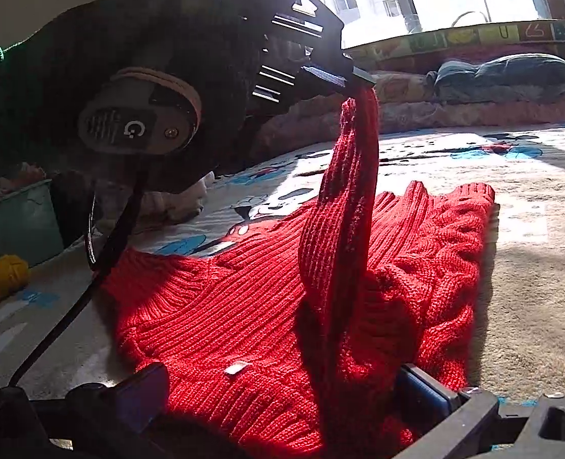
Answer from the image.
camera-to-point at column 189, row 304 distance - 27.9 cm.
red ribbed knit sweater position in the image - column 266, row 301
